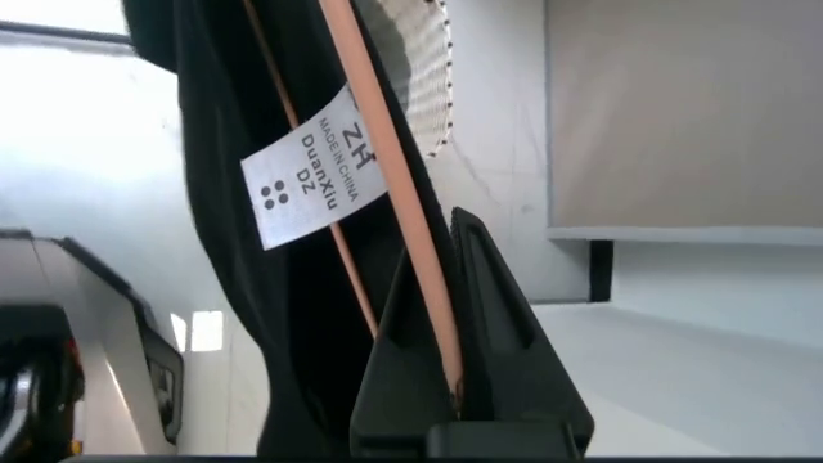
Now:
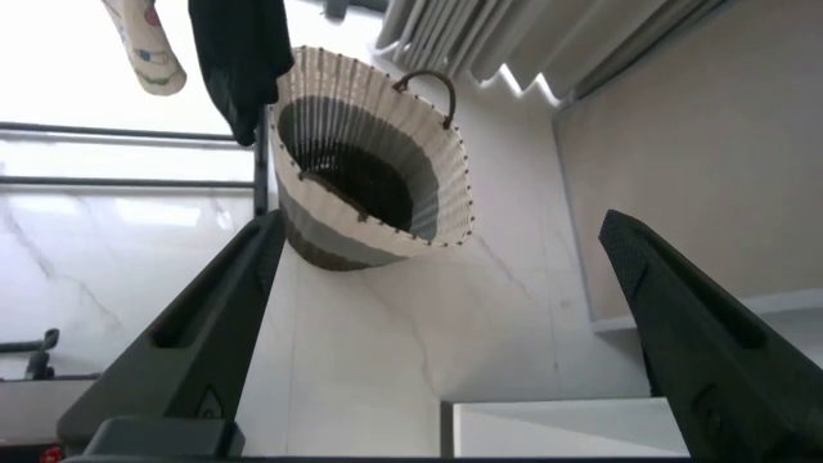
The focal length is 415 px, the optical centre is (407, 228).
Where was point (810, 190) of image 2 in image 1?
[806, 121]
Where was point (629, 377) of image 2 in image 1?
[571, 281]
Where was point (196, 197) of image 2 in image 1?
[99, 58]
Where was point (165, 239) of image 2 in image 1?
[63, 112]
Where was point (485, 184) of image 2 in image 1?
[460, 69]
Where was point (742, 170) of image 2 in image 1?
[742, 88]
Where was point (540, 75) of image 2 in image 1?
out of view
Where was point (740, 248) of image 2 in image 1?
[714, 173]
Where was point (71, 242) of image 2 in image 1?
out of view
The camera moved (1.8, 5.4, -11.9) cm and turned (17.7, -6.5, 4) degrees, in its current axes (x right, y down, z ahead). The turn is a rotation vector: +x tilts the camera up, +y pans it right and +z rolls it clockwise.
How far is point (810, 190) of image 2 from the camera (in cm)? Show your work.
Same point in image 1: (806, 121)
Lens distortion: too large to triangulate
Estimated depth ≈ 90.7 cm
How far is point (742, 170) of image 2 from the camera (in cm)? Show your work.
Same point in image 1: (742, 88)
Lens distortion: small
With the camera's turn undone = (742, 88) rotated by (-17.7, 6.5, -4) degrees = (795, 189)
Parallax in x = 795 − 742 = 53 px
Pixels from centre = 795 − 407 = 388 px
Depth = (focal length × move right − pixels from centre × move ahead) ÷ parallax = (415 × 1.8 − 388 × (-11.9)) ÷ 53 = (747 − (-4617.2)) ÷ 53 = 5364.2 ÷ 53 = 101.2 cm
